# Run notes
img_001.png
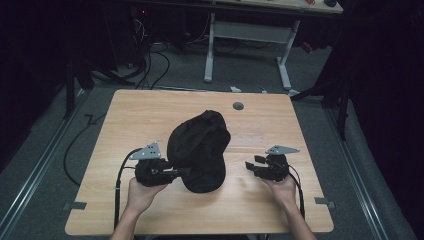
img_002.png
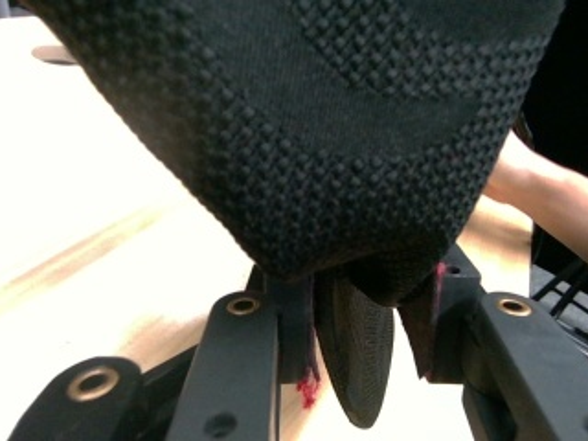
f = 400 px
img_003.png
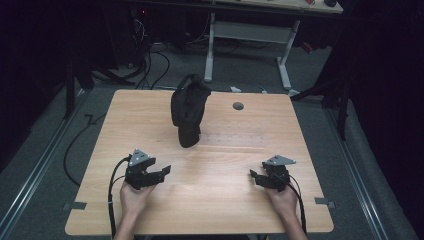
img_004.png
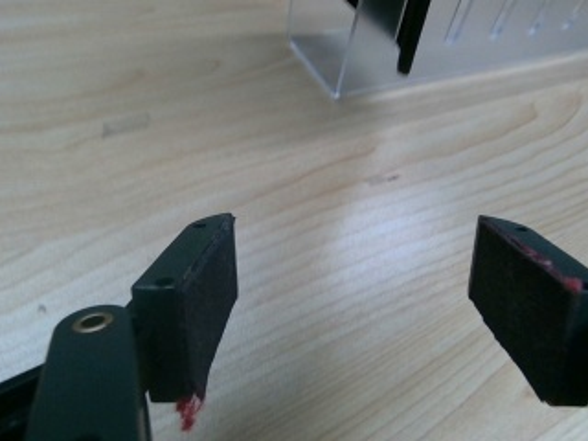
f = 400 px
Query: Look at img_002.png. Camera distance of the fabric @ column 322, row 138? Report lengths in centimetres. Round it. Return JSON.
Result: {"estimate_cm": 5}
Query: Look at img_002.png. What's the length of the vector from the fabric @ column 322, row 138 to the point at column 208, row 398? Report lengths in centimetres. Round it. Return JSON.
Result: {"estimate_cm": 4}
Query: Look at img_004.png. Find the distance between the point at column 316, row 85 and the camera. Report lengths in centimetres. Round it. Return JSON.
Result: {"estimate_cm": 28}
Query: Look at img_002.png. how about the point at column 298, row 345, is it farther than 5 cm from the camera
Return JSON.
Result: {"estimate": true}
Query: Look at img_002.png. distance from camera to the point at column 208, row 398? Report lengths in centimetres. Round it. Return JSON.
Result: {"estimate_cm": 5}
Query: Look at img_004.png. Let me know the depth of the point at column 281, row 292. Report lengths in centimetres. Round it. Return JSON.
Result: {"estimate_cm": 19}
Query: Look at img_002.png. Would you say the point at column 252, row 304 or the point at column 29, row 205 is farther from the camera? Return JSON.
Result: {"estimate": "point at column 29, row 205"}
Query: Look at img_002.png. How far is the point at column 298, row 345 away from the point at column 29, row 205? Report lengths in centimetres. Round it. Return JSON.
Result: {"estimate_cm": 32}
